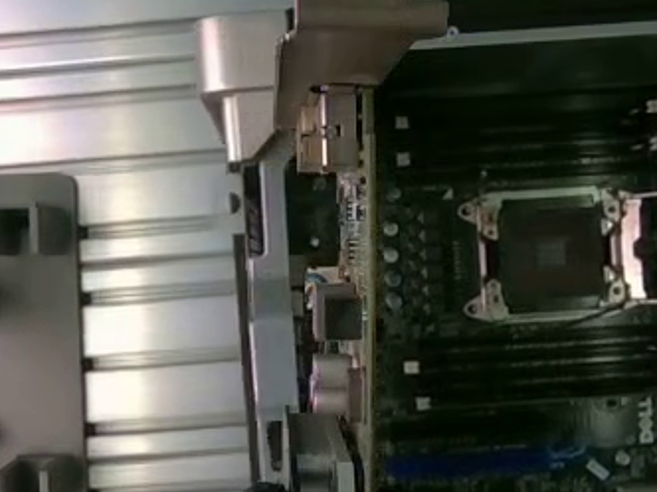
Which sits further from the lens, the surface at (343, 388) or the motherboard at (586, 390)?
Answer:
motherboard at (586, 390)
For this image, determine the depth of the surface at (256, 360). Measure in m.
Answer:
0.297
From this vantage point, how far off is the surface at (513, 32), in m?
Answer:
0.307
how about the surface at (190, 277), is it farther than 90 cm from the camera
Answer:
no
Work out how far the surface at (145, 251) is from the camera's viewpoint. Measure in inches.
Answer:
18.3
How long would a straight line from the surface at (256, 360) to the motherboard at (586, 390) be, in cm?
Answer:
23.7
